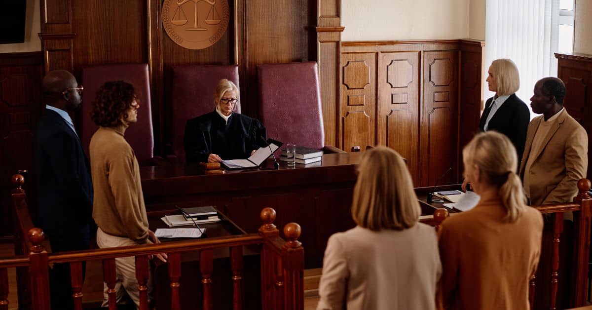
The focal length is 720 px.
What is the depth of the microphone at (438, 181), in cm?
455.9
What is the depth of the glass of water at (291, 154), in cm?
543.0
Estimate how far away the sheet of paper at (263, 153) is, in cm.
532.0
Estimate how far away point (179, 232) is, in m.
3.756
